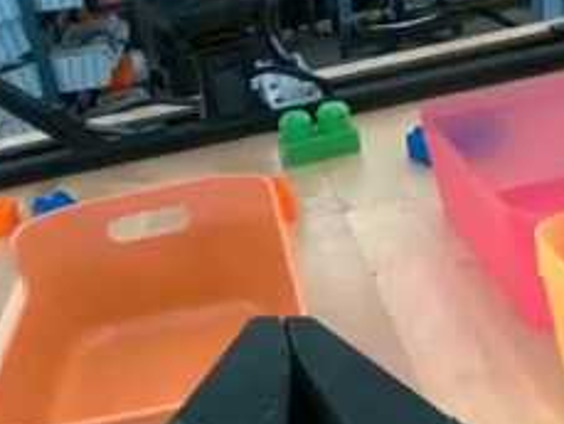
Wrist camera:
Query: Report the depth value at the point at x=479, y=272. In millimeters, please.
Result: approx. 455 mm
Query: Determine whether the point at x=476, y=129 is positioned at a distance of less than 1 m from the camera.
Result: yes
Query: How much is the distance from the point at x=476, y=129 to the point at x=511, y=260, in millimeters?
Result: approx. 149 mm
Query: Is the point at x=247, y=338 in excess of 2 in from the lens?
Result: yes
